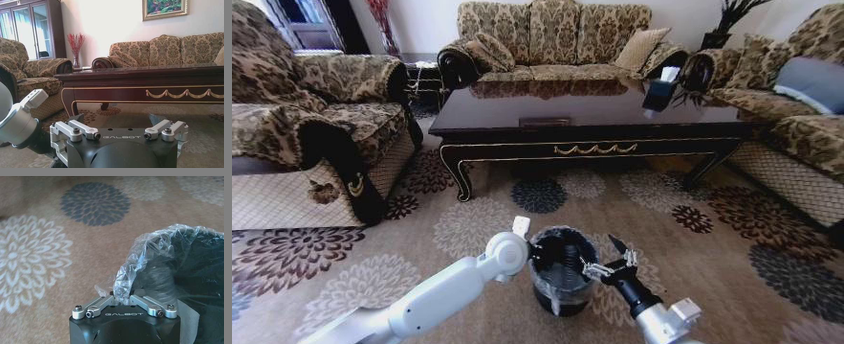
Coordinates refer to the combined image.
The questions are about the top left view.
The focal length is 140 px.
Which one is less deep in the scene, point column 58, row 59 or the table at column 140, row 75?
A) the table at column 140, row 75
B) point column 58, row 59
A)
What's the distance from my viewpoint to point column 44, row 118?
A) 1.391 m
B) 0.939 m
A)
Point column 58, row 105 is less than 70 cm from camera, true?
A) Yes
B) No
B)
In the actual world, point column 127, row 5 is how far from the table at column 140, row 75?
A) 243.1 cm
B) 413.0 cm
A)
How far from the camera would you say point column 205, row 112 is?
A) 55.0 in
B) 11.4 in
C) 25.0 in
A)
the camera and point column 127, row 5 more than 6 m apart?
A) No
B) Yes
A)
